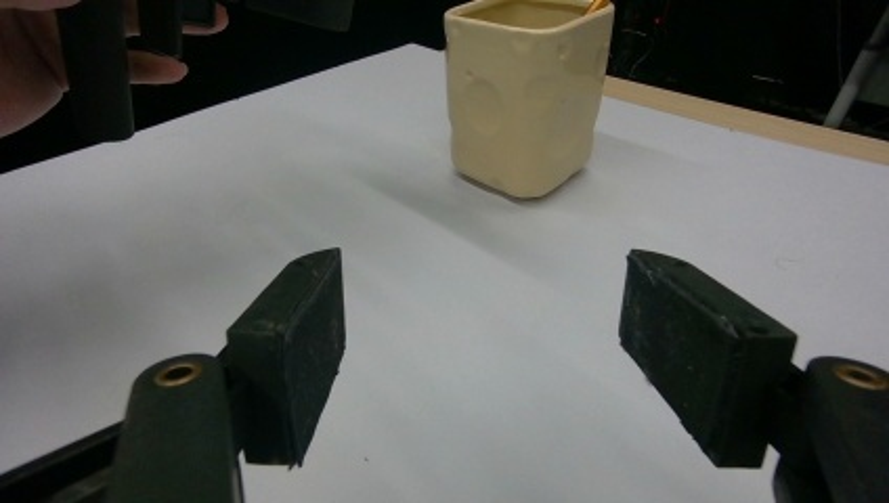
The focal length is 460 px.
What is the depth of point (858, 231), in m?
0.261
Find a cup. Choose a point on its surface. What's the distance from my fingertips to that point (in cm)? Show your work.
Where the fingertips would meet: pixel (479, 277), depth ≈ 11.2 cm
Cup: pixel (527, 89), depth ≈ 24.7 cm
Ahead = object depth − fingertip depth = 24.7 − 11.2 = 13.5 cm
Right of the fingertips ≈ 3.7 cm
Down from the fingertips ≈ -9.4 cm
Straight-line distance = √(ahead² + right² + down²) = √(13.5² + 3.7² + (-9.4)²) = 16.9 cm
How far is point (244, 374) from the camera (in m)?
0.067
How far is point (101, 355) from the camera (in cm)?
22.3
